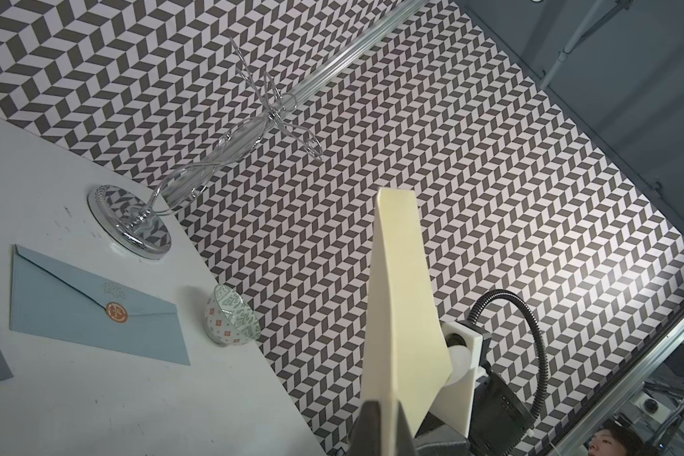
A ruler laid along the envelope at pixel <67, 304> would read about 21.0 centimeters.
